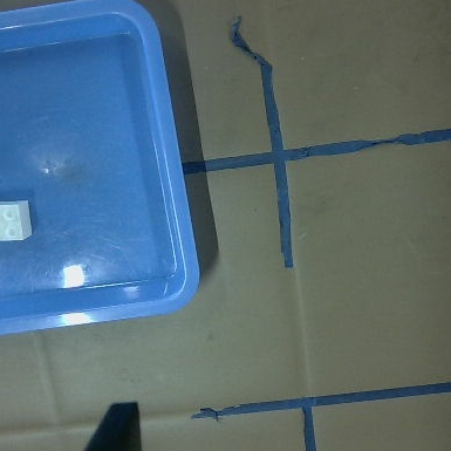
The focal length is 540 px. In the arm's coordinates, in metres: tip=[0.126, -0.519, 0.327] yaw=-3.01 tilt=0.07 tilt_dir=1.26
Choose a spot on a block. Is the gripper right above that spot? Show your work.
Block: at (6, 218)
Where the gripper would land: (288, 222)
Error right in the image ≈ -0.245 m
Error up in the image ≈ 0.008 m
Image right, in the arm's axes = (cos(yaw), sin(yaw)) = (cos(-3.01), sin(-3.01)) = (-0.991, -0.131)
Image up, in the arm's axes = (-sin(yaw), cos(yaw)) = (0.131, -0.991)
Move = error right × image right + error up × image up = -0.245 × (-0.991, -0.131) + 0.008 × (0.131, -0.991) = (0.244, 0.024) m
Target = tip + move = (0.126, -0.519) + (0.244, 0.024) = (0.370, -0.495) m
Length of the move = √(0.244² + 0.024²) = 0.245 m
Lined up (within 0.02 m)? 0.245 ≥ 0.02, so no
